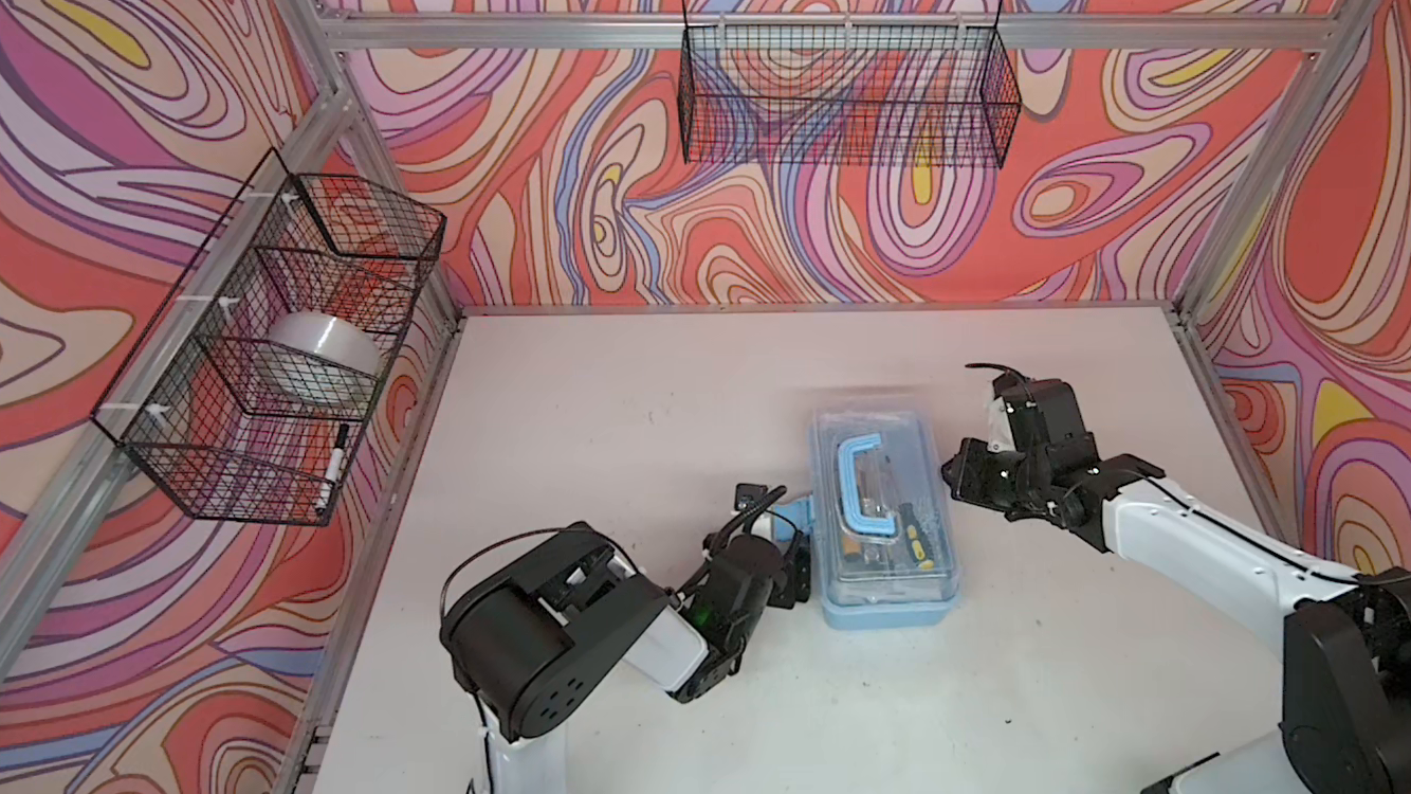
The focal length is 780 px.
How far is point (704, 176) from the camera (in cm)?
110.7
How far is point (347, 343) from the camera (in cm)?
75.4
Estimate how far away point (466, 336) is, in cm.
123.2
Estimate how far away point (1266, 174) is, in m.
1.077
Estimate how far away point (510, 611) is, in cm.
50.7
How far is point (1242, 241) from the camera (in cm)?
115.4
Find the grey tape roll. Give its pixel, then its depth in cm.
(326, 357), 72.6 cm
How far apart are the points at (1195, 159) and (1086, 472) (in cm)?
66.2
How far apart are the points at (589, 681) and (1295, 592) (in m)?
0.457
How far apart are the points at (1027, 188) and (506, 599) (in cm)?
92.3
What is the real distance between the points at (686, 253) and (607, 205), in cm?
13.8
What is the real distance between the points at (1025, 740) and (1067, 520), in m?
0.315
